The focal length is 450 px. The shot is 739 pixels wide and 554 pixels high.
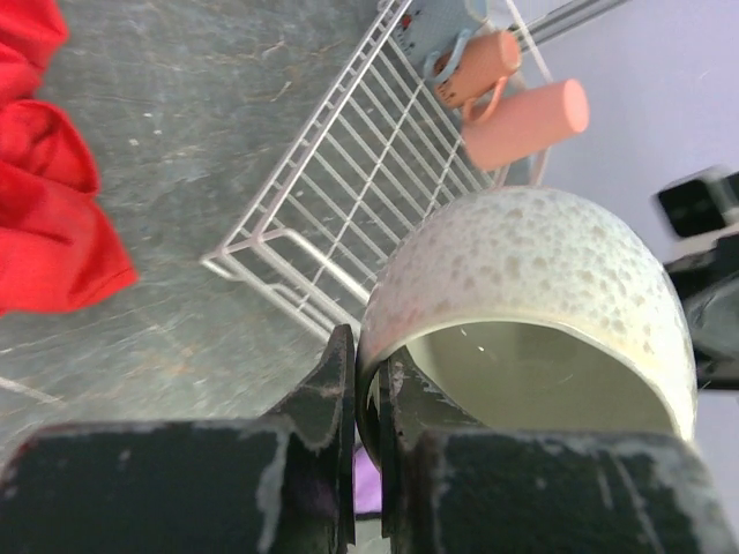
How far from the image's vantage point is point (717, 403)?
2.143 ft

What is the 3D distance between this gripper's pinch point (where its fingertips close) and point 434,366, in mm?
32

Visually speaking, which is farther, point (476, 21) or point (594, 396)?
point (476, 21)

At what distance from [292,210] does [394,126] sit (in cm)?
19.2

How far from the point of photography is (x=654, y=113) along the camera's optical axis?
679 millimetres

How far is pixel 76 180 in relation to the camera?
0.306 m

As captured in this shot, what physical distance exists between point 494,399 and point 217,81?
369 millimetres

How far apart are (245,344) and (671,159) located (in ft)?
2.184

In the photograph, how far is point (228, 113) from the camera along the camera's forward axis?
1.316 feet

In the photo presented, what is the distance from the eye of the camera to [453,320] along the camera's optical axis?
0.101m

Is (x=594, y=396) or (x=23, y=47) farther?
(x=23, y=47)

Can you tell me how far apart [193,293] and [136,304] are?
43 millimetres

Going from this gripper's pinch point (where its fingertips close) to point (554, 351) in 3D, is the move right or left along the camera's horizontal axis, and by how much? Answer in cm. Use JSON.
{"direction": "right", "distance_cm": 6.3}

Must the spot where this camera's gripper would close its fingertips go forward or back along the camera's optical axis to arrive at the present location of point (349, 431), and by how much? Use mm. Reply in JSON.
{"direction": "back", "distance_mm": 54}

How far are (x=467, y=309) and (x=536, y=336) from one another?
0.069m

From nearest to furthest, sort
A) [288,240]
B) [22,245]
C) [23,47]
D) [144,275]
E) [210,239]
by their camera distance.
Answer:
[22,245], [23,47], [144,275], [210,239], [288,240]

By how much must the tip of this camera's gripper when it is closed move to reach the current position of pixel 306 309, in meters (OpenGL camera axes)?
(-0.065, -0.013, -0.286)

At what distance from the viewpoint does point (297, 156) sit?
1.468 ft

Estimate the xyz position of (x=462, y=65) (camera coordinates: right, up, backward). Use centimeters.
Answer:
(9.7, 23.8, -50.4)

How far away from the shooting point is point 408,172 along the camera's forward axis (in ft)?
1.831

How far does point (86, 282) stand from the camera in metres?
0.295

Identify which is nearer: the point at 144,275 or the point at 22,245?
the point at 22,245

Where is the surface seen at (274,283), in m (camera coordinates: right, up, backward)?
(-0.094, -0.006, -0.416)

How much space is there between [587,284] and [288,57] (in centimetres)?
43.7

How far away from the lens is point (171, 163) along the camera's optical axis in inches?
14.29

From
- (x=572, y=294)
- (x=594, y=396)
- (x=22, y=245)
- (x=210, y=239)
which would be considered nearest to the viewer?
(x=572, y=294)

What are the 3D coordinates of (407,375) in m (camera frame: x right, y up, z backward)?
(0.007, -0.022, -0.102)
